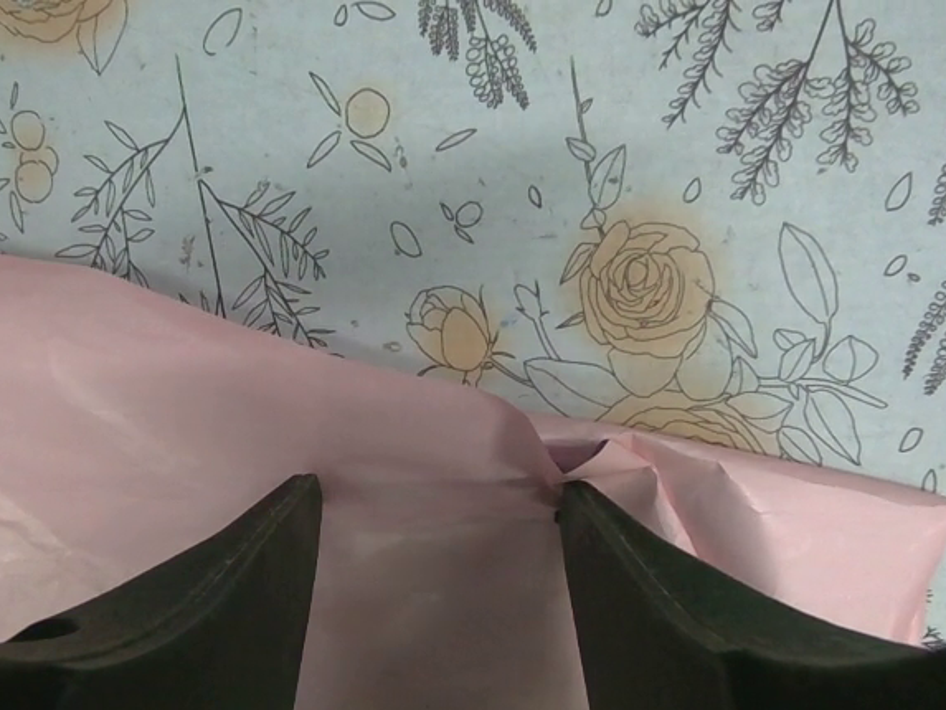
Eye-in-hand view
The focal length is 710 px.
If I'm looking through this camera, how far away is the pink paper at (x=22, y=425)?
The pink paper lies at roughly 5.9 in from the camera.
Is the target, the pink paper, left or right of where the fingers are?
Relative to my fingers, the pink paper is on my left.
